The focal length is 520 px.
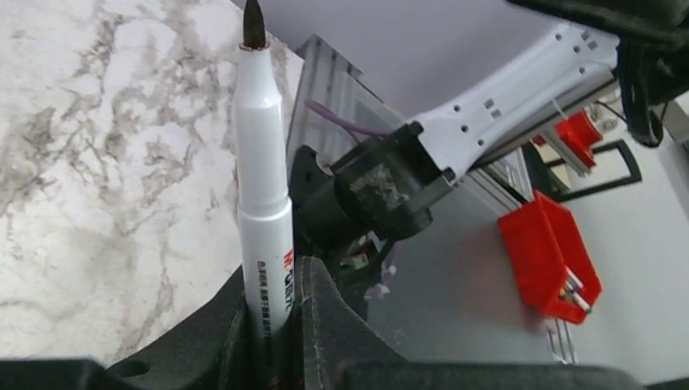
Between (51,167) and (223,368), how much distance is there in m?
0.343

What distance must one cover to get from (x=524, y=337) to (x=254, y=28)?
0.754 metres

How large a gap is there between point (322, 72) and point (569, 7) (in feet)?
1.910

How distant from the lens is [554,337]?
0.809 meters

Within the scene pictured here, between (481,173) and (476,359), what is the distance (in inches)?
14.74

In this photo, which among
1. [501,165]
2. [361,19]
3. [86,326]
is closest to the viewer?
[86,326]

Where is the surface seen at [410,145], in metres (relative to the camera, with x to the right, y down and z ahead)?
(0.053, -0.041, 0.433)

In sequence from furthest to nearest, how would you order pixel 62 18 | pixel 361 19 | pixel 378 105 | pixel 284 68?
pixel 378 105 → pixel 361 19 → pixel 284 68 → pixel 62 18

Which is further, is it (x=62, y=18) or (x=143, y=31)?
(x=143, y=31)

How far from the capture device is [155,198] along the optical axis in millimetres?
407

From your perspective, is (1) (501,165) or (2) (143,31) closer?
(2) (143,31)

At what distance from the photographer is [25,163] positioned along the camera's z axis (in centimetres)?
34.1

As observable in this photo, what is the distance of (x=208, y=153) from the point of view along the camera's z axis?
0.473 m

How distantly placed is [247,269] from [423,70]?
0.675 m

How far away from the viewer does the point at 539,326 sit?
796 millimetres

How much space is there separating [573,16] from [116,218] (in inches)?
13.18

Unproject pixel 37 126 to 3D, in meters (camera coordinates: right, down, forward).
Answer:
(-0.221, -0.049, 0.360)

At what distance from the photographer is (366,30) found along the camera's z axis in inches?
27.40

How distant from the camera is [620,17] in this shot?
11.3cm

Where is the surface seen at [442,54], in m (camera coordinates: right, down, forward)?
(0.129, -0.187, 0.712)

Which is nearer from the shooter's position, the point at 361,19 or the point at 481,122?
the point at 481,122

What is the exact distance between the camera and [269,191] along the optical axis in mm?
88

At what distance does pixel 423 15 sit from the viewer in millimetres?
673
